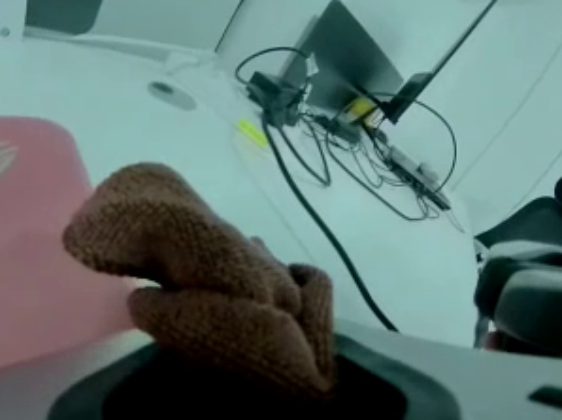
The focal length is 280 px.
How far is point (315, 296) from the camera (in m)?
0.091
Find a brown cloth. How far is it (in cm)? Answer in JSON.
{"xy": [240, 311], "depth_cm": 6.4}
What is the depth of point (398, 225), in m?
0.434
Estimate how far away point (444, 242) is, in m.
0.513
